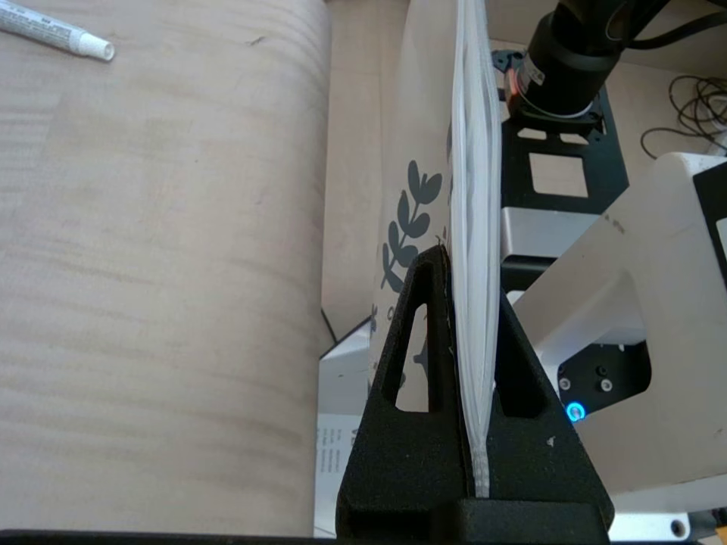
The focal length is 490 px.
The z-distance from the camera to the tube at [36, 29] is 28 cm.
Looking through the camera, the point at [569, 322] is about 30 cm away.
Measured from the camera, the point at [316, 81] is 31 cm away.
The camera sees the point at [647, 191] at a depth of 22 cm.
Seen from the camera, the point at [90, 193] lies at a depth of 24 cm.
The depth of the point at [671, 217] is 21 cm.
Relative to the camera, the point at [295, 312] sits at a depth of 23 cm.
